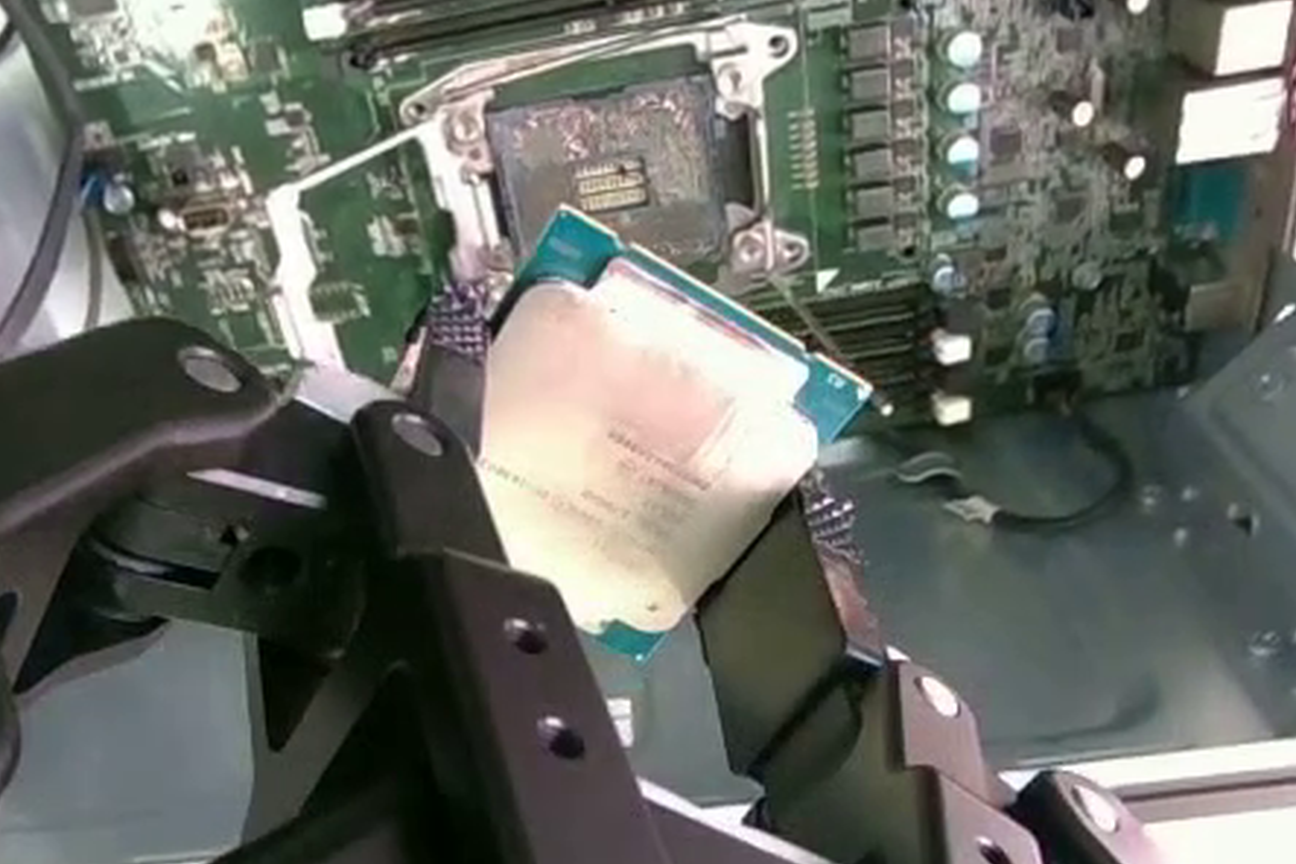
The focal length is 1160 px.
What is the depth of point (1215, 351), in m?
0.32
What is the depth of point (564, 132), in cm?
30.3
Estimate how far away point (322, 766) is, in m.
0.09
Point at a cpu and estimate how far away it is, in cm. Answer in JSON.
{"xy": [655, 462], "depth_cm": 14.5}
